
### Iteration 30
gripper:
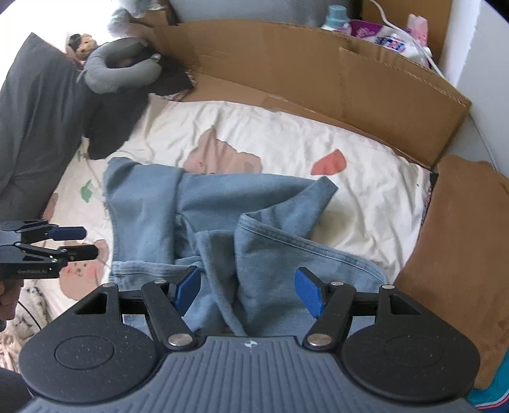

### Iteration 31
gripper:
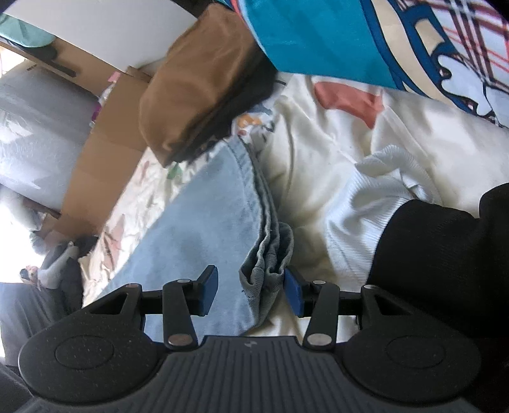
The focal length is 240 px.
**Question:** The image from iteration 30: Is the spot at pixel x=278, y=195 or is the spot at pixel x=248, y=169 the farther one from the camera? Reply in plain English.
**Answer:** Looks like the spot at pixel x=248, y=169.

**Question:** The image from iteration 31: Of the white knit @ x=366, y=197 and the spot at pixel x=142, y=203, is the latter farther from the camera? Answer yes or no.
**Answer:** yes

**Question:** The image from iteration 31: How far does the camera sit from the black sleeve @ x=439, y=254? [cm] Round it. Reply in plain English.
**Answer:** About 10 cm.

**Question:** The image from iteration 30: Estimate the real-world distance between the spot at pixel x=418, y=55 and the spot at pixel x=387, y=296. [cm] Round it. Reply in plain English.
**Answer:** 46 cm

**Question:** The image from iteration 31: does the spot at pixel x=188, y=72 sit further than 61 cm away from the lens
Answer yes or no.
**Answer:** no

